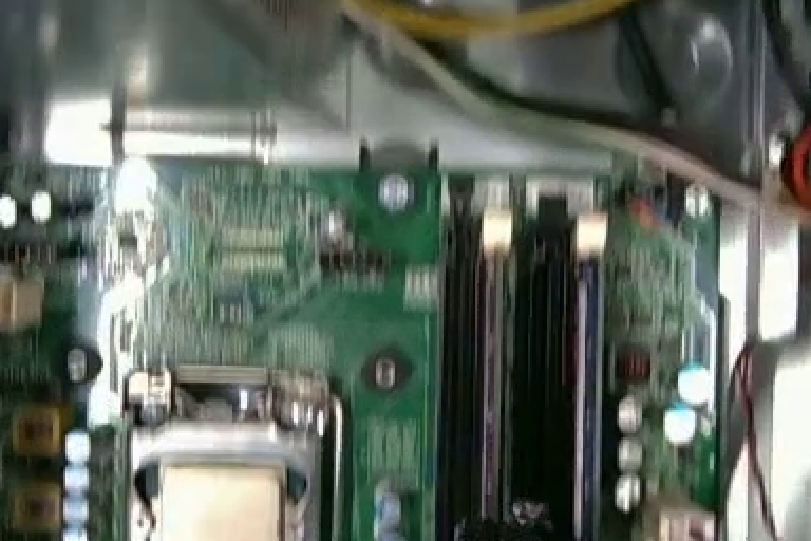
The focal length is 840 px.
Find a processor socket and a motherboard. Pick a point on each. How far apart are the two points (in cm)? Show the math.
Processor socket: pixel (222, 510), depth ~ 19.8 cm
Motherboard: pixel (108, 421), depth ~ 20.1 cm
Offset in the image plane ~ 3.5 cm
Depth offset = 20.1 - 19.8 = 0.3 cm
Total distance = sqrt(offset in the image plane**2 + depth offset**2) = sqrt(3.5**2 + 0.3**2) = 3.5 cm
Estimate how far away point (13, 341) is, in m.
0.20
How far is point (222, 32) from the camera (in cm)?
10.5
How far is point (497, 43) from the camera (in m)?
0.22
